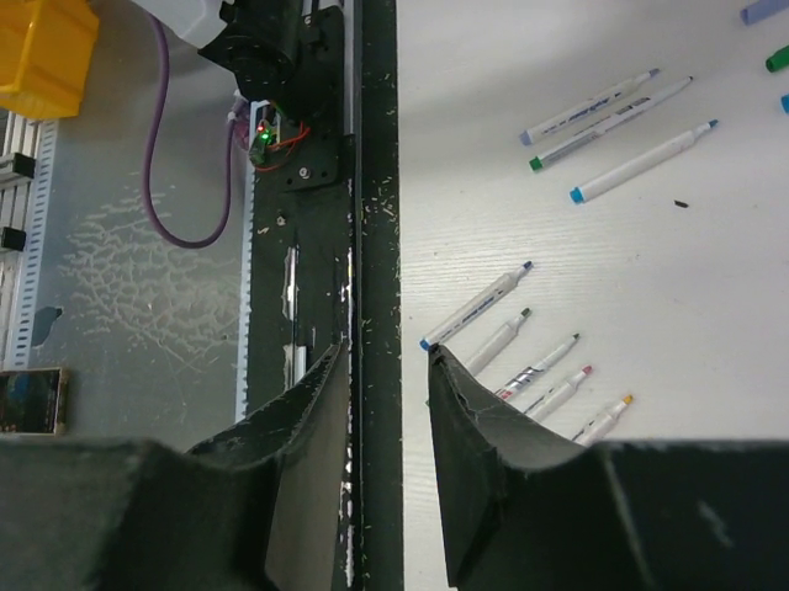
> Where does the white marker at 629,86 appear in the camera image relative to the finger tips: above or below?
above
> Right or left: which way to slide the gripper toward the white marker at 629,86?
right
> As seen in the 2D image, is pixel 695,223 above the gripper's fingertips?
yes
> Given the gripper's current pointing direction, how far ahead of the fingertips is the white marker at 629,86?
28.3 cm
